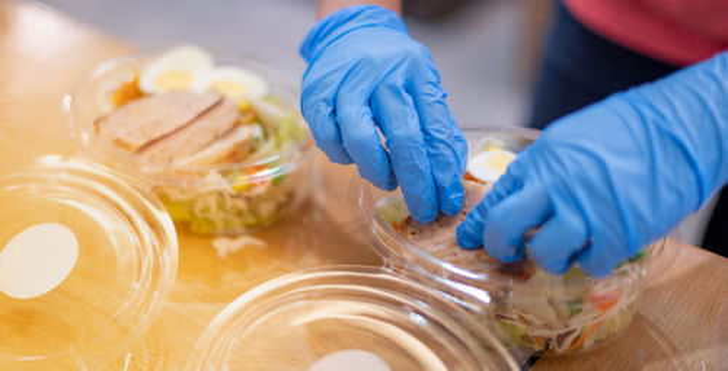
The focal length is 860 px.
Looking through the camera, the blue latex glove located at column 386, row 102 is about 20.1 in away.
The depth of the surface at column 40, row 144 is 24.9 in.
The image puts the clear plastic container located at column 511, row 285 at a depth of 18.1 in.
